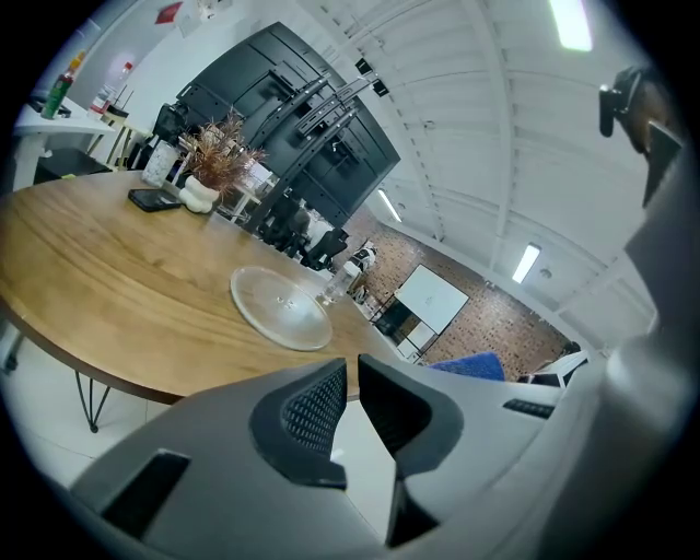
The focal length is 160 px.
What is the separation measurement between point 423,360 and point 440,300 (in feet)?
4.61

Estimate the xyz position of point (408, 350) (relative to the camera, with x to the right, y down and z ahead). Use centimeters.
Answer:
(118.4, 148.7, 322.3)

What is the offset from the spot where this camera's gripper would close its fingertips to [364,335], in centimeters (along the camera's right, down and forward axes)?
(3.6, 14.1, 45.2)

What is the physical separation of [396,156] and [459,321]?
11.485 ft

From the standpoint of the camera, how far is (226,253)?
1.111 ft

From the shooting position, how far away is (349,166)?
85.3cm

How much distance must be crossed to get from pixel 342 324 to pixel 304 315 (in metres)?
0.17

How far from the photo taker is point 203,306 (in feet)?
0.61

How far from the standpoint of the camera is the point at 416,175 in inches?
98.70

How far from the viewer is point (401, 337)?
339.5 cm

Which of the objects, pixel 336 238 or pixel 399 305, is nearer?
pixel 336 238

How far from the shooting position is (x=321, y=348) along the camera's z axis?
318mm

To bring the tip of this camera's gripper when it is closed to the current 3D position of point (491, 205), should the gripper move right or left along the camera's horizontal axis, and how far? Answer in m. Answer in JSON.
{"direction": "right", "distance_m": 2.176}

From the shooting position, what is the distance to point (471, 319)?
3.10m

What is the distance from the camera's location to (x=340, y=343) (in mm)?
397

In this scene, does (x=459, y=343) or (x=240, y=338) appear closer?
(x=240, y=338)

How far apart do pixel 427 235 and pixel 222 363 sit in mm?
4659

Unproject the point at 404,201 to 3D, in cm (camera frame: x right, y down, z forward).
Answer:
(127.7, -192.9, 374.5)

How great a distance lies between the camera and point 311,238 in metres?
2.70

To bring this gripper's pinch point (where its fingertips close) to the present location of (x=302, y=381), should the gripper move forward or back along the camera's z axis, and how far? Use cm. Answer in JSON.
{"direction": "back", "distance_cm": 3.9}

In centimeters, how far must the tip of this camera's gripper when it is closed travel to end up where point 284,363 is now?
17.2

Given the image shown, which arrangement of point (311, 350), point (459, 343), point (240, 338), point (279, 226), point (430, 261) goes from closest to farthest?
point (240, 338)
point (311, 350)
point (279, 226)
point (459, 343)
point (430, 261)

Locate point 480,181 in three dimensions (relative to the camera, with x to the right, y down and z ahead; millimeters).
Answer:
(1837, -1421, 1799)

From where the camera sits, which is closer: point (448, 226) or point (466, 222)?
point (466, 222)

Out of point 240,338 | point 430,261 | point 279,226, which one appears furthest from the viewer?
point 430,261

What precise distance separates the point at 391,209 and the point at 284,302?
4.26 meters

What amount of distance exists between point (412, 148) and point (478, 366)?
10.010 ft
